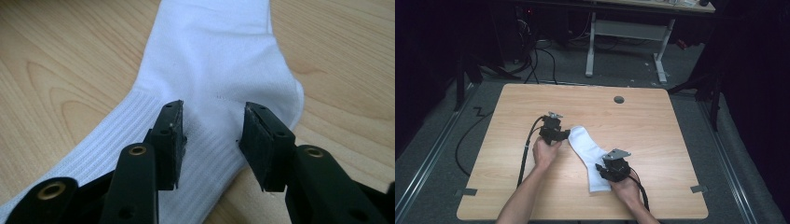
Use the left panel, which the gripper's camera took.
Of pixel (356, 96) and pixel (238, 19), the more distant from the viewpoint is pixel (238, 19).
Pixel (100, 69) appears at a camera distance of 5.3 inches.
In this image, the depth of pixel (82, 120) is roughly 4.6 inches.
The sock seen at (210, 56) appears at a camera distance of 4.8 inches.
